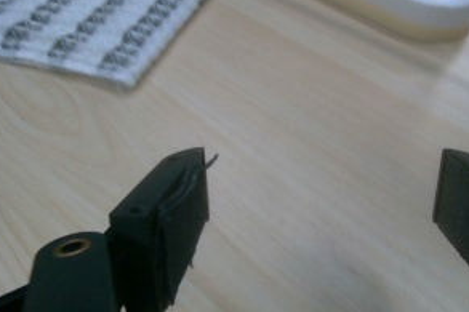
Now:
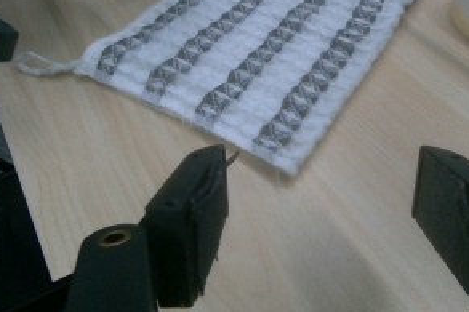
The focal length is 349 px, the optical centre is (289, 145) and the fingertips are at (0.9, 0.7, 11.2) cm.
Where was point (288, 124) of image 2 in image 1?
[127, 52]
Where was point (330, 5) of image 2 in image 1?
out of view
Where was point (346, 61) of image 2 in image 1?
[177, 3]
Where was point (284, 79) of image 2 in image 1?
[124, 22]
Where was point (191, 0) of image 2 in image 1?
out of view
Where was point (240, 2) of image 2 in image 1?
out of view
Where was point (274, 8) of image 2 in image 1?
out of view
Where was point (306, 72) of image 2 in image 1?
[142, 15]
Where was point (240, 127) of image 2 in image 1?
[86, 59]
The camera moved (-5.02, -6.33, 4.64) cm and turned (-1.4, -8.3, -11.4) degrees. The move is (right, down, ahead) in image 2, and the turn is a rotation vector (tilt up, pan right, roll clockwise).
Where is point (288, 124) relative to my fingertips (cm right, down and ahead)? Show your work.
In image 1: (127, 52)
Lens distortion: small
Corrected for the turn = (127, 52) rotated by (1.4, 8.3, 11.4) degrees = (205, 24)
Shift in y = 24 - 124 = -100 px
Pixels from centre = 24 - 145 = -121 px
Depth = (focal length * move down - pixels from centre * move ahead) / shift = (349 * (-6.33) - (-121) * 4.64) / (-100) = (-2209.17 - (-561.44)) / (-100) = -1647.73 / (-100) = 16.5 cm
Right of the camera = (x - centre x) * depth / focal length = (288 - 289) * 16.5 / 349 = 0.0 cm
Down from the camera = (y - centre y) * depth / focal length = (124 - 145) * 16.5 / 349 = -1.0 cm
Offset = (right, down, depth) - fingertips = (0.0, -1.0, 16.5) - (0.9, 0.7, 11.2) = (-0.9, -1.7, 5.3) cm
Would the fingertips close on that exact spot? no
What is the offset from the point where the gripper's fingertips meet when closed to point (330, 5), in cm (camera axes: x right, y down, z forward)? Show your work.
In image 1: out of view, so can't triangulate
Estimated depth ~ 21.0 cm
Right of the camera = (x - centre x) * depth / focal length = (330 - 289) * 21.0 / 349 = 2.5 cm
Down from the camera = (y - centre y) * depth / focal length = (5 - 145) * 21.0 / 349 = -8.4 cm
Offset = (right, down, depth) - fingertips = (2.5, -8.4, 21.0) - (0.9, 0.7, 11.2) = (1.6, -9.1, 9.8) cm
Would the fingertips close on that exact spot? no
